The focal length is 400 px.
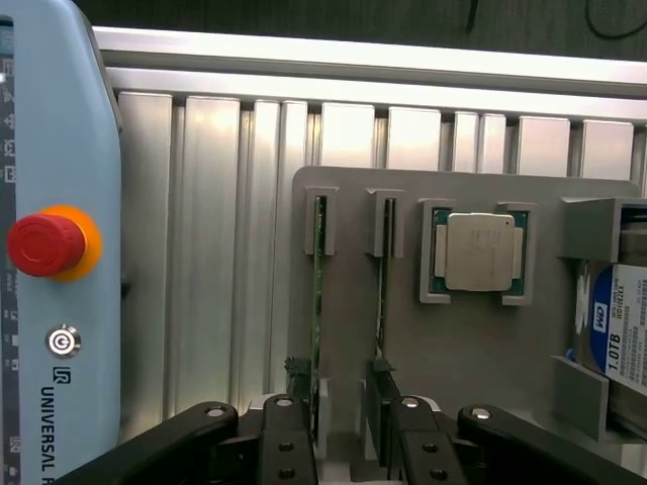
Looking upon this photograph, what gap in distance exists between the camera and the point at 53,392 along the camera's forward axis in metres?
0.20

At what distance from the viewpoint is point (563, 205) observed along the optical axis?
23.4 cm

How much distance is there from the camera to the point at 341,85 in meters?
0.23

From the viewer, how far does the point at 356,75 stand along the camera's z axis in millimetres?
240

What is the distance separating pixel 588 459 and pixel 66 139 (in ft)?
0.76

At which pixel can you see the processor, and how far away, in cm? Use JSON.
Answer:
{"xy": [382, 293], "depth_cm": 21.5}

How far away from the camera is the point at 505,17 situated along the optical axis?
1.10 meters

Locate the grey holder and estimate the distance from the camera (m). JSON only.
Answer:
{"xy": [475, 353], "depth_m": 0.236}

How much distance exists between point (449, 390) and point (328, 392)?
0.238 feet

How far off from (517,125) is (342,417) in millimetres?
206

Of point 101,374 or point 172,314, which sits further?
point 172,314

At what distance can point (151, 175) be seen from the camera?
0.23m

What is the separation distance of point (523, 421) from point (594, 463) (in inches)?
0.69

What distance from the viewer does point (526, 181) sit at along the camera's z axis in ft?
0.77

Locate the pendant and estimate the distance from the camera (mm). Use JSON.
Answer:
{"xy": [71, 182], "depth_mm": 193}

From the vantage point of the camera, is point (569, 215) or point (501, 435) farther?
point (569, 215)

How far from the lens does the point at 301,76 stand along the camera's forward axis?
0.24 meters

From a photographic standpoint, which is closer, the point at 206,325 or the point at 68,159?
the point at 68,159

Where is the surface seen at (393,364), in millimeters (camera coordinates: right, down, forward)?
(42, 69, 234)

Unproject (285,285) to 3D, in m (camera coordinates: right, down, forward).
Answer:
(-0.022, 0.023, 0.238)
